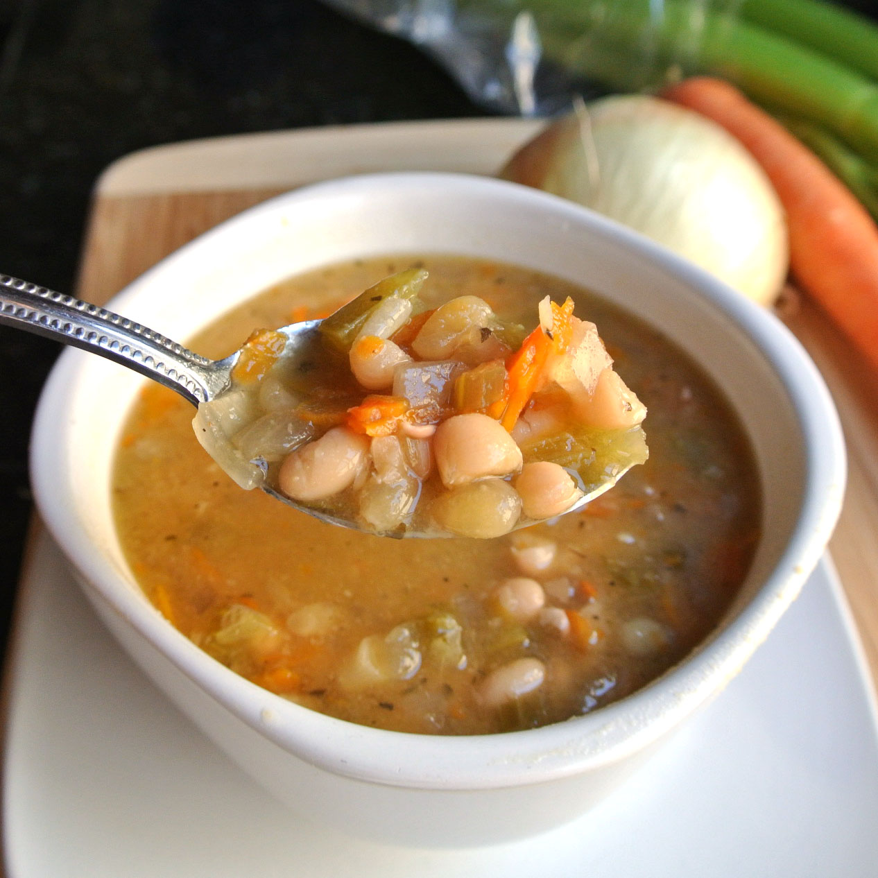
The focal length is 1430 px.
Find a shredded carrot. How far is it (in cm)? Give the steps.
Pixel: (534, 360)
Edge pixels: (501, 422), (571, 299)
Size in the image = √((571 − 501)² + (422 − 299)²) = 142 px
Actual size ≈ 2.2 cm
Depth = focal length × actual size / size in the image = 1430 × 2.2 / 142 = 22.2 cm
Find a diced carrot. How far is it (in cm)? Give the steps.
Pixel: (378, 415)
Edge pixels: (347, 423), (408, 406)
Size in the image = √((408 − 347)² + (423 − 406)²) = 63 px
Actual size ≈ 1.0 cm
Depth = focal length × actual size / size in the image = 1430 × 1.0 / 63 = 22.7 cm
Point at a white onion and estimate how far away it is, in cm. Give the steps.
Pixel: (667, 184)
Edge pixels: (548, 126), (786, 247)
Size in the image = √((786 − 548)² + (247 − 126)²) = 267 px
Actual size ≈ 6.3 cm
Depth = focal length × actual size / size in the image = 1430 × 6.3 / 267 = 33.7 cm
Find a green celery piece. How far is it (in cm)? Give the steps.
Pixel: (591, 453)
Edge pixels: (522, 454), (648, 451)
Size in the image = √((648 − 522)² + (454 − 451)²) = 126 px
Actual size ≈ 2.1 cm
Depth = focal length × actual size / size in the image = 1430 × 2.1 / 126 = 23.8 cm
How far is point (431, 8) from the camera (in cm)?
44.6
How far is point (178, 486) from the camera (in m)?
0.266
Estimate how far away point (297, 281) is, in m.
0.304
